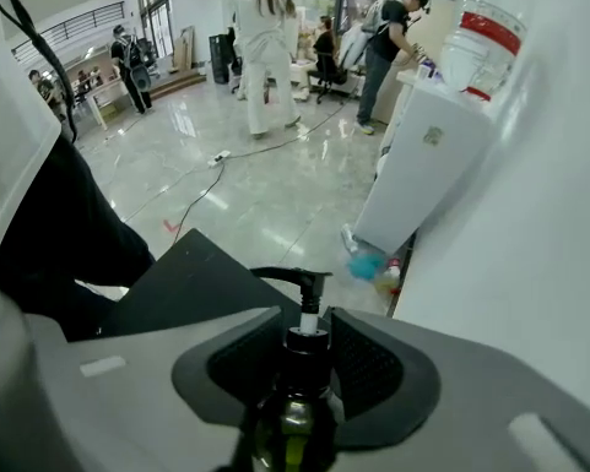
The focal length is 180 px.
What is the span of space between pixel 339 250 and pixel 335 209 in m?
0.316

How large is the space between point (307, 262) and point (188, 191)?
1056 millimetres

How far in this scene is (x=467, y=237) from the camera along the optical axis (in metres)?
0.428

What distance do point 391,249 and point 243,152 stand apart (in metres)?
1.444

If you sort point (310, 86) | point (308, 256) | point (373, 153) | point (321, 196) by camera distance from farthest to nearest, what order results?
point (310, 86) → point (373, 153) → point (321, 196) → point (308, 256)

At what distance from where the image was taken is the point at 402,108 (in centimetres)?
99.8

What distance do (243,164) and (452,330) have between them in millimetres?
1620

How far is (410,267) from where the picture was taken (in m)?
0.861

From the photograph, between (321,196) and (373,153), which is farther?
(373,153)

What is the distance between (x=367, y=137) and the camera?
5.799 ft

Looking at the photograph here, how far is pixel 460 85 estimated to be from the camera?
325 millimetres

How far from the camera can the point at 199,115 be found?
6.695 ft

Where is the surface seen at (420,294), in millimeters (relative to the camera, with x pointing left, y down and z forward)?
(-472, 236, 606)

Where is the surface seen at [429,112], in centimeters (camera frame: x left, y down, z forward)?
(-41.9, -38.6, 41.5)

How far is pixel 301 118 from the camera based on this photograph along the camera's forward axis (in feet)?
6.419

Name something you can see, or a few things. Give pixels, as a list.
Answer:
- black counter [168,276]

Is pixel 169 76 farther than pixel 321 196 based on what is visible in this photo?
Yes

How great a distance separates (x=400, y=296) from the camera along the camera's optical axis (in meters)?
0.811
